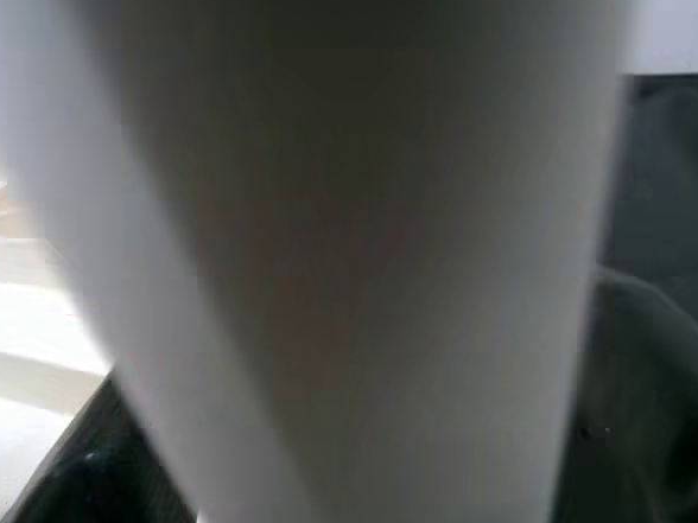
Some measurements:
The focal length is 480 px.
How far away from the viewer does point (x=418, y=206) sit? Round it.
6cm
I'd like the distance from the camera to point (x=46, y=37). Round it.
6cm
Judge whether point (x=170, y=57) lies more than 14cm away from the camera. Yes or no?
no
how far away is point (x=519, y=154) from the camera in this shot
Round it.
6cm
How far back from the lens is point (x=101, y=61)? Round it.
6cm
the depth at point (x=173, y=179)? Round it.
7cm
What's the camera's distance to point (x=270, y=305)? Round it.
7cm
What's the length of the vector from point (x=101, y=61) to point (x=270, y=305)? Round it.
4cm
